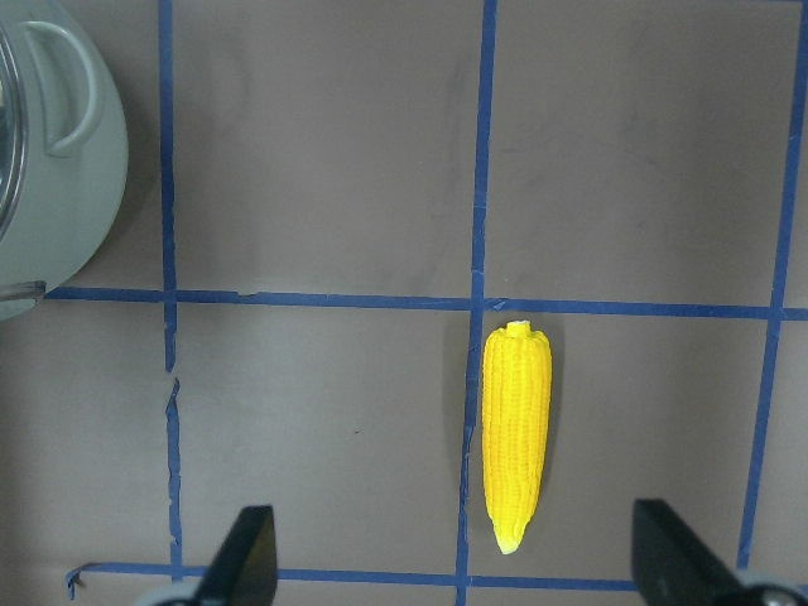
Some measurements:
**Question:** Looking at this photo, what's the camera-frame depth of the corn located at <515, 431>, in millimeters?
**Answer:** 429

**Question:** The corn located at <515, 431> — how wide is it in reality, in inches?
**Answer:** 2.0

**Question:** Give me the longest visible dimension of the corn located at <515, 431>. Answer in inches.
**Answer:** 7.1

